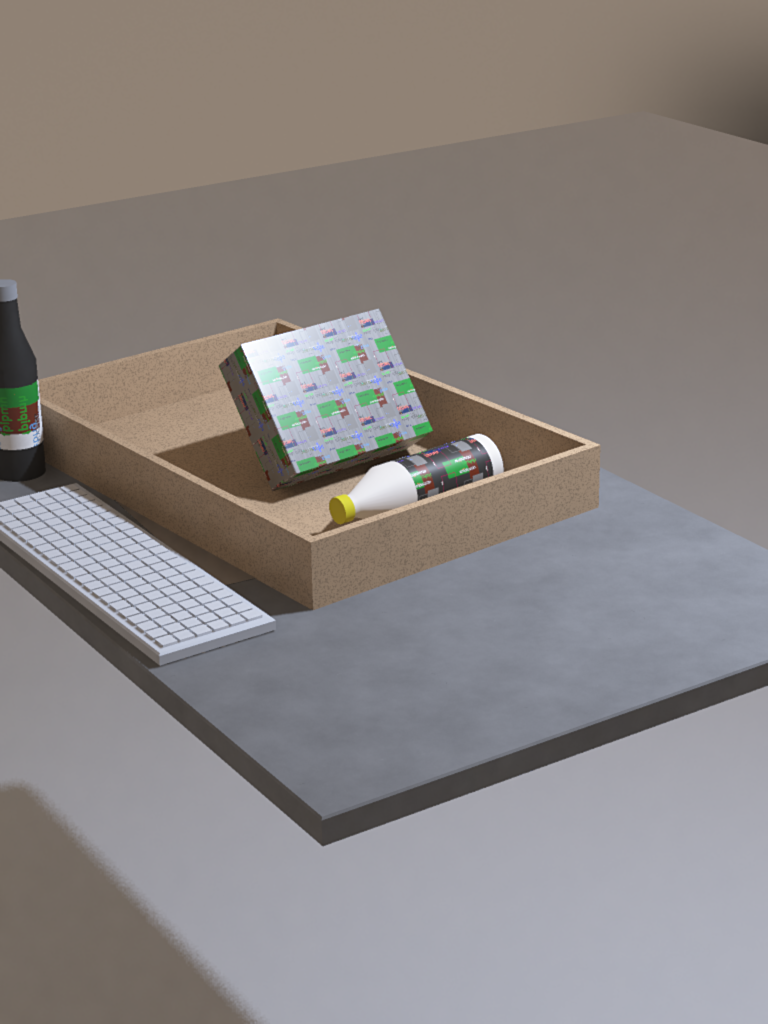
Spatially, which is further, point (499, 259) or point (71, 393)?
point (499, 259)

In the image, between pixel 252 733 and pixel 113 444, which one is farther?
pixel 113 444

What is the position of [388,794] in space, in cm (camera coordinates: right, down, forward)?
(0.4, 23.9, 174.6)

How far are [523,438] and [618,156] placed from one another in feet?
18.314

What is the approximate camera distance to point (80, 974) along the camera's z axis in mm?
3098

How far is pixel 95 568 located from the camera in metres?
2.132

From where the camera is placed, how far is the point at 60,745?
12.248 ft

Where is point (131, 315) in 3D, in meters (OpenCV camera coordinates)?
(-0.742, -0.577, 6.053)

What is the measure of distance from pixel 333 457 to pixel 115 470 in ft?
0.807

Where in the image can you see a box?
(324,398)

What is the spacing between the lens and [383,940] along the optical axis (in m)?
3.166

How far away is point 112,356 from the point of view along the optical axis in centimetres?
571.6

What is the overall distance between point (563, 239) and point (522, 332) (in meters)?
0.968

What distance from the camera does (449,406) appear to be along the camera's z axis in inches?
96.35

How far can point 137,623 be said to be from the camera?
2.014 meters

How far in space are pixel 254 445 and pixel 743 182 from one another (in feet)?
17.476

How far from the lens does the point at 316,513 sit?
2290mm
